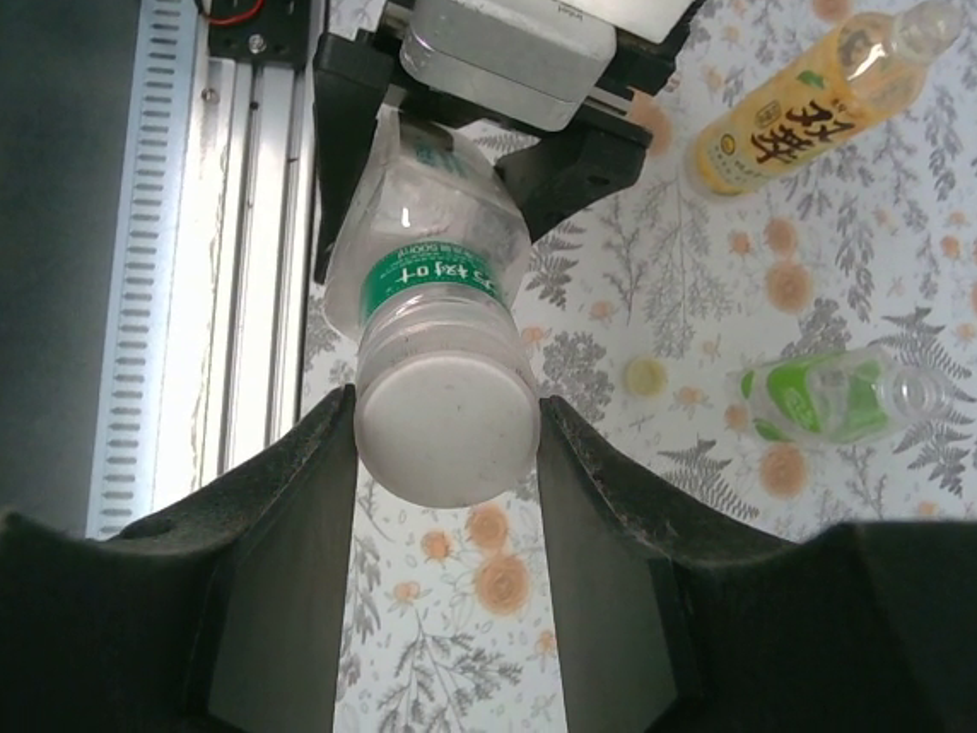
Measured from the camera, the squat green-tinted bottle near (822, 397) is 41.7 cm away.
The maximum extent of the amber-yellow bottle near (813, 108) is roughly 19.4 cm.
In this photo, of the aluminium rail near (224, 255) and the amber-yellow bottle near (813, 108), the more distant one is the aluminium rail.
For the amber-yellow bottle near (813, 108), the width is 5.7 cm.
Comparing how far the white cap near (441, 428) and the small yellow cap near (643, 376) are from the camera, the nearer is the white cap.
